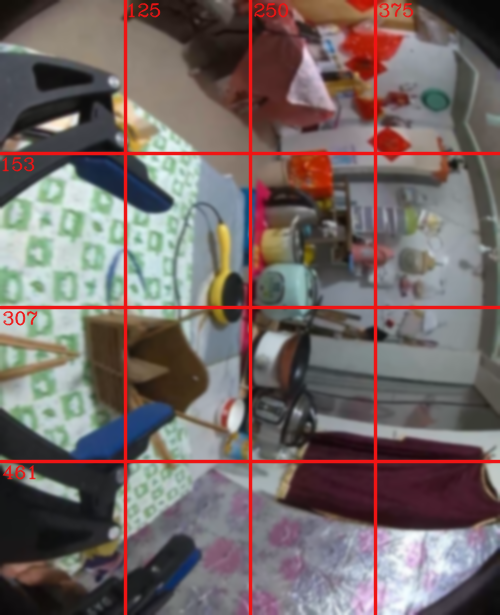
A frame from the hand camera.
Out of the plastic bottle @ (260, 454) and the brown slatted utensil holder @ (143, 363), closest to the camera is the brown slatted utensil holder.
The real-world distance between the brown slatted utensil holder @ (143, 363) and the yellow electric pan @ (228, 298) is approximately 38.1 centimeters.
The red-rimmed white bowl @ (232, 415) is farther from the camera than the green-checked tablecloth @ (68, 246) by 42.8 centimeters.
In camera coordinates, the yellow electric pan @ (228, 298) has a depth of 66.0 centimeters.
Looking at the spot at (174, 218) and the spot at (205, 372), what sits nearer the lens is the spot at (205, 372).
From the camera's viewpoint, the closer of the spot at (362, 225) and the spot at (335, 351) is the spot at (362, 225).
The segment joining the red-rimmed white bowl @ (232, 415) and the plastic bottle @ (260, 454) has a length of 18.8 centimeters.
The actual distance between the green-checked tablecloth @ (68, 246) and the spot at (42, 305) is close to 9.3 centimeters.
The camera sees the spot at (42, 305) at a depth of 24.5 centimeters.
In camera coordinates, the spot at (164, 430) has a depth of 48.0 centimeters.
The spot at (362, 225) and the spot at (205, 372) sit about 197.0 centimeters from each other.
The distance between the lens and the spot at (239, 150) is 150.2 centimeters.
